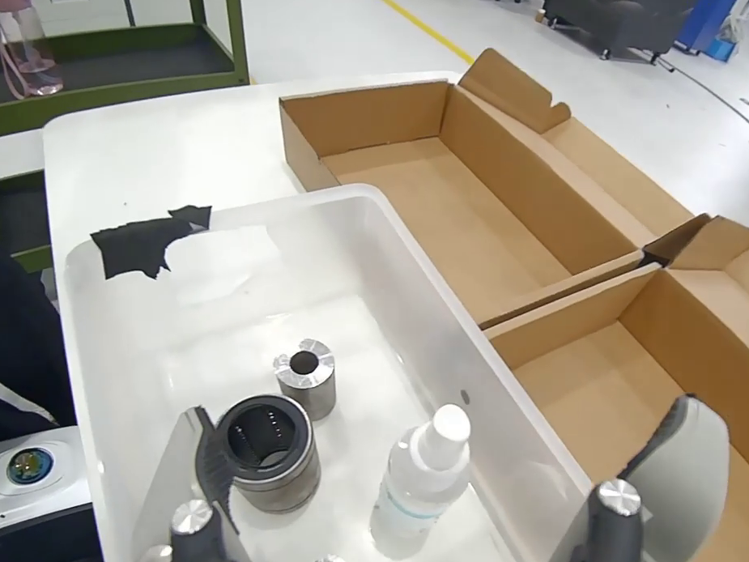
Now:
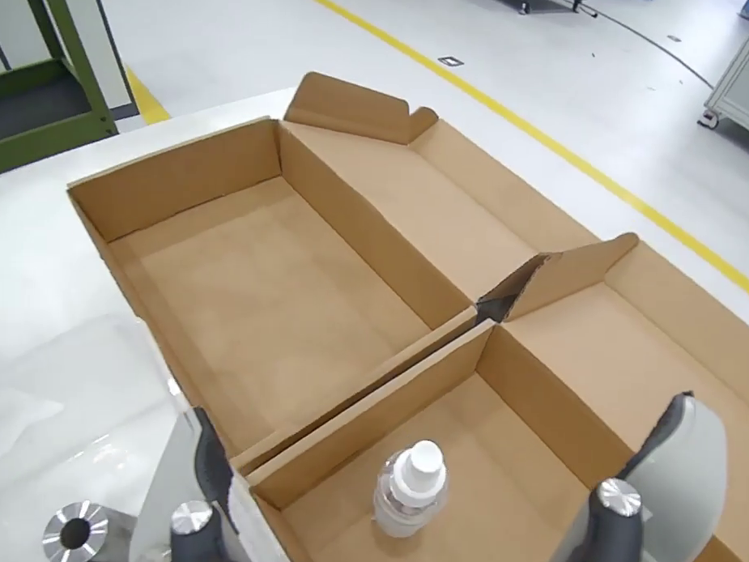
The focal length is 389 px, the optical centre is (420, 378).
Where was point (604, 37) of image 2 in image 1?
[679, 92]
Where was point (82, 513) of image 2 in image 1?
[311, 349]
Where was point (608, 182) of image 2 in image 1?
hidden
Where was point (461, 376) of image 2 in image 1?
[606, 320]
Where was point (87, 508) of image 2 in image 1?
[315, 346]
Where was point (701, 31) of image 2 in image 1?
out of view
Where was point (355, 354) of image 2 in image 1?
[511, 286]
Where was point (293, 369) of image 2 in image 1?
[458, 288]
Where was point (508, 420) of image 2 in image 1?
[647, 365]
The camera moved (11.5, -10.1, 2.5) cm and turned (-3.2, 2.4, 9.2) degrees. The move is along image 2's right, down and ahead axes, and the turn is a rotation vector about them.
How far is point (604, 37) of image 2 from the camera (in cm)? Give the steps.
In image 1: (679, 92)
Lens distortion: too large to triangulate
Depth by eye ≈ 250.3 cm
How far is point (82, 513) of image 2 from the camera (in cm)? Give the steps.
In image 1: (311, 349)
Lens distortion: too large to triangulate
Depth by eye ≈ 22.2 cm
